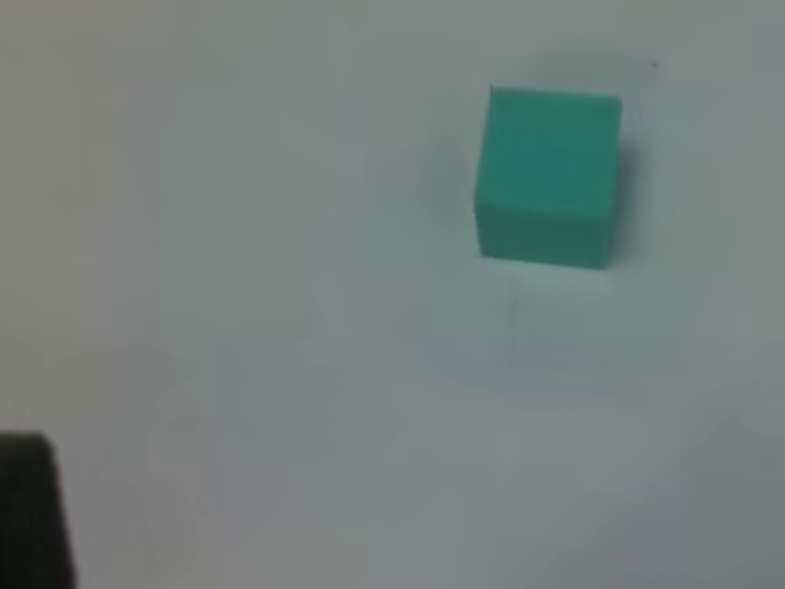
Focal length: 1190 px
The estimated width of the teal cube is 0.04 m.
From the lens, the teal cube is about 0.35 m away.
